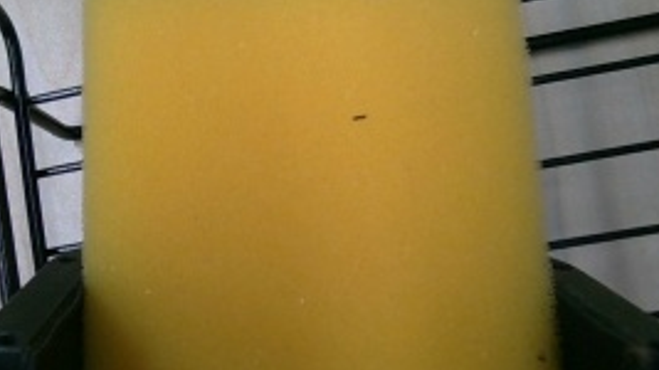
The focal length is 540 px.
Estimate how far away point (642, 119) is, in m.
0.143
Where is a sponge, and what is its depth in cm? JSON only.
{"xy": [309, 262], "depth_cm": 6.8}
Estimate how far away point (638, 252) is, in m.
0.142
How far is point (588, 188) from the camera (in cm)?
14.3
